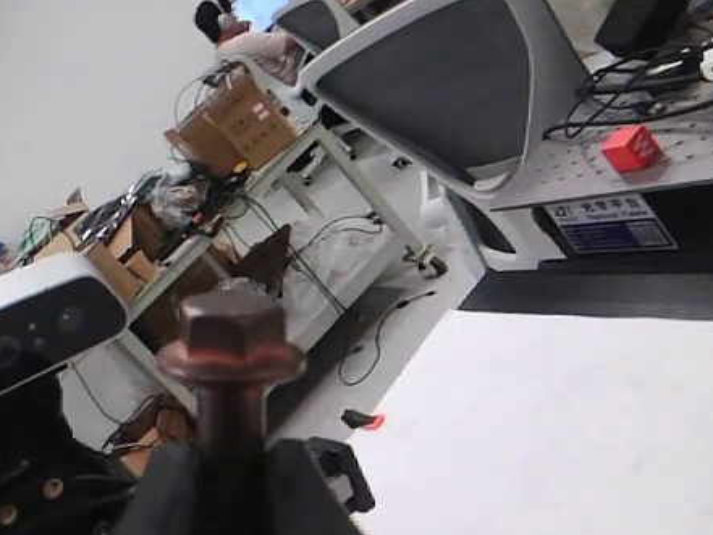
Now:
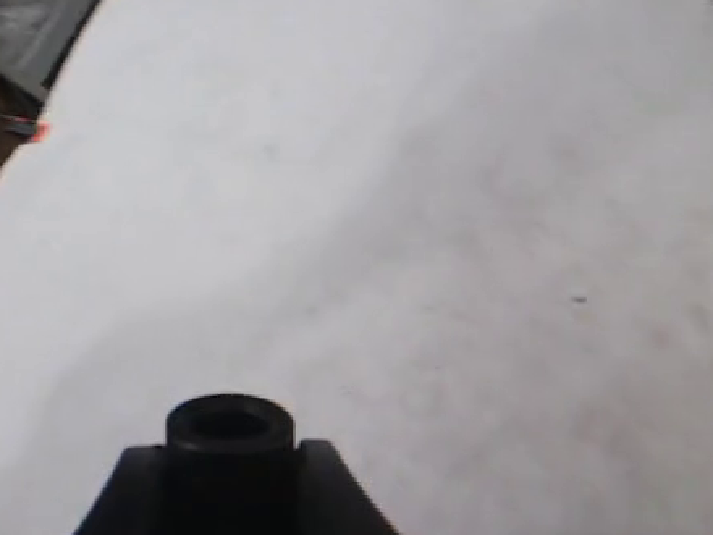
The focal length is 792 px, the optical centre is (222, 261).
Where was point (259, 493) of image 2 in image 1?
moved
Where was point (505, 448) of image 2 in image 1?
out of view
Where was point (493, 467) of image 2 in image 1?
out of view
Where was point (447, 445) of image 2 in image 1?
out of view
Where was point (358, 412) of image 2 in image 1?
out of view
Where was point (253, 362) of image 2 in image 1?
out of view
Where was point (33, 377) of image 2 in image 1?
out of view
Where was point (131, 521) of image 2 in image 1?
on the gripper
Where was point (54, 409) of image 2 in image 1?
out of view
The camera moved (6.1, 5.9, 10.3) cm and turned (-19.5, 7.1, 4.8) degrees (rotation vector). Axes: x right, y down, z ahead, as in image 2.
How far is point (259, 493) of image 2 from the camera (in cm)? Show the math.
In image 1: it moved, so can't triangulate
Depth ≈ 10.2 cm
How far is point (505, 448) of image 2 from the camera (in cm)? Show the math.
In image 1: out of view, so can't triangulate
Depth ≈ 33.0 cm
